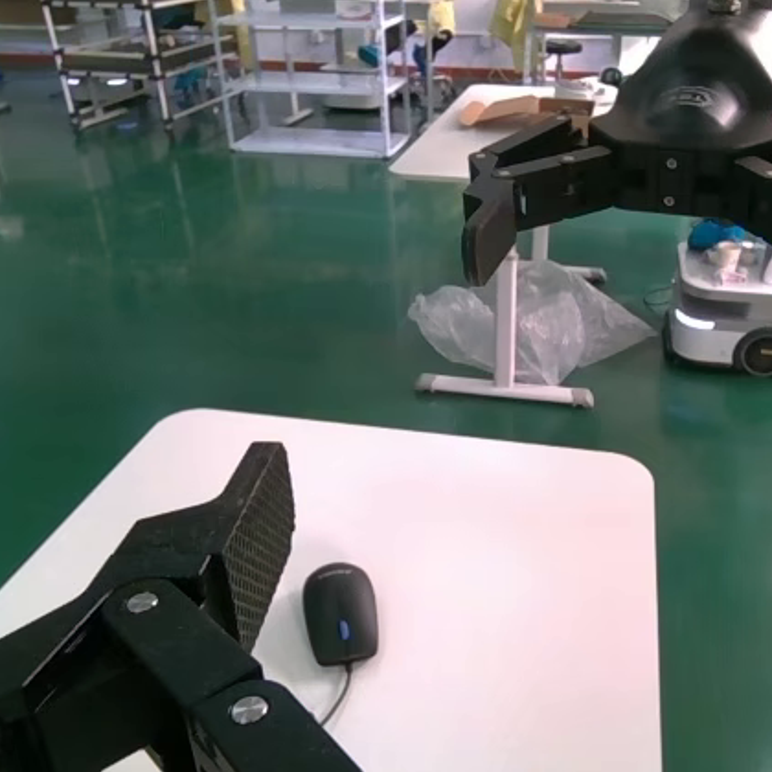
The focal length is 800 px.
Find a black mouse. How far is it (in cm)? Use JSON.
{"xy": [339, 613], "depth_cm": 63.1}
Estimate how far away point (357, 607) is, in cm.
63.7
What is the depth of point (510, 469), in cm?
88.2
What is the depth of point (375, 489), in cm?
84.6
